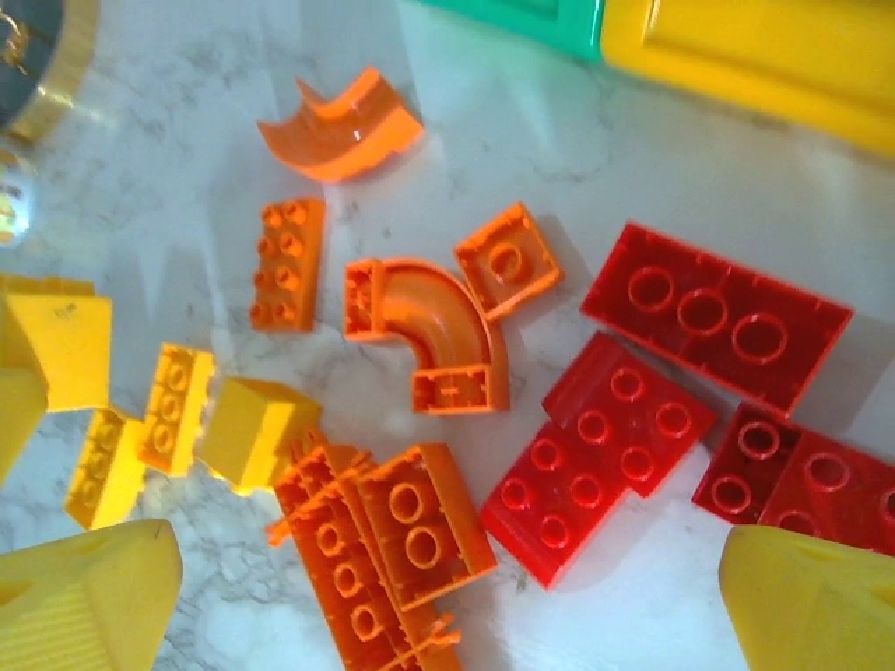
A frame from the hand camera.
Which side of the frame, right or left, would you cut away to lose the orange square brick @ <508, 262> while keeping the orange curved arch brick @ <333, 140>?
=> Right
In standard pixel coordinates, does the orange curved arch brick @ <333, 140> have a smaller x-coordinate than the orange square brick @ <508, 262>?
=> Yes
